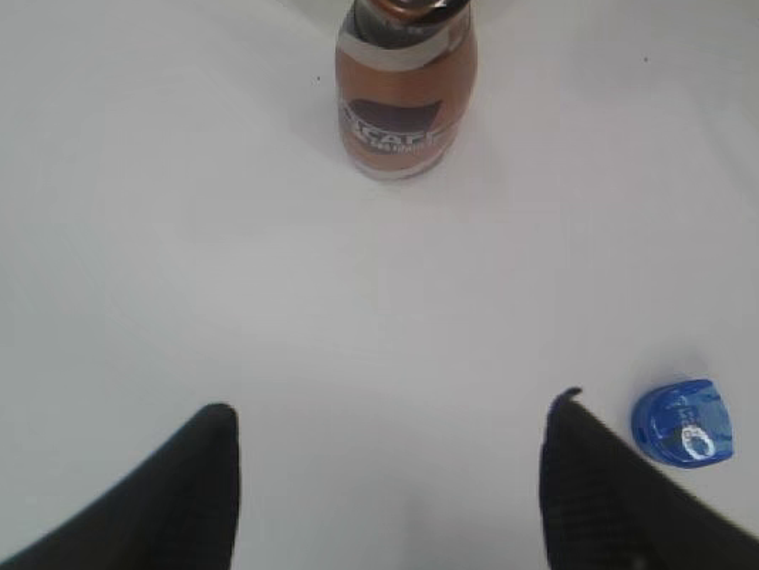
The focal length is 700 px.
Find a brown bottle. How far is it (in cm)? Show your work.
Location: (404, 71)
Opposite edges: (336, 64), (476, 65)
Span in pixels = √((476 − 336)² + (65 − 64)²) = 140 px
Real span ≈ 5.3 cm
Distance = focal length × real span ÷ span in pixels = 700 × 5.3 ÷ 140 = 26.5 cm
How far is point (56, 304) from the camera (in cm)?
33.3
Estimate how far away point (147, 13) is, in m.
0.359
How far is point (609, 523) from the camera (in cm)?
9.0
